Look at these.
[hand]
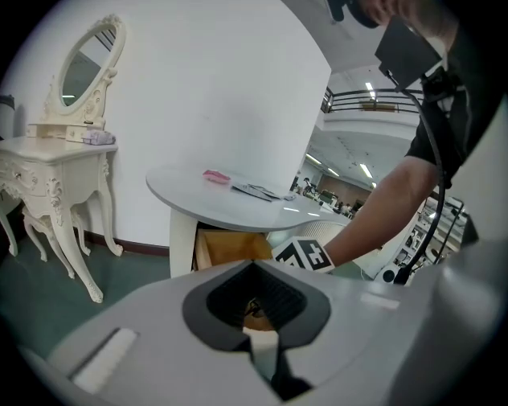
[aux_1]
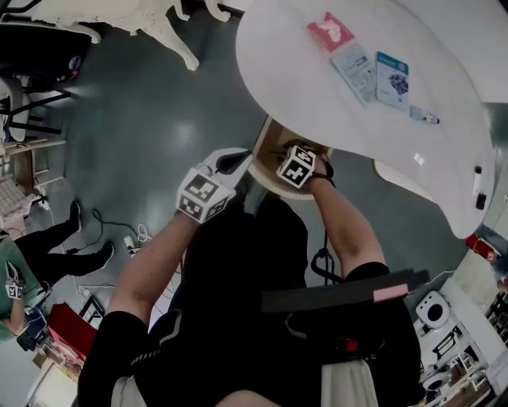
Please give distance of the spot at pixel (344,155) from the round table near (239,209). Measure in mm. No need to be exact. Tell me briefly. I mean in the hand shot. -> Approximately 4907 millimetres.
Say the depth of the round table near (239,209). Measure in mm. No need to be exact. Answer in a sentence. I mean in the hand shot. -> I'd say 257 millimetres.
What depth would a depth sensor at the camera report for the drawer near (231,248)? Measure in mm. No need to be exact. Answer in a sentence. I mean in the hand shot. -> That's 419 millimetres.
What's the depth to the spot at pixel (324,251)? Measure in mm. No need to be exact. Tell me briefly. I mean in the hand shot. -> Around 173 millimetres.
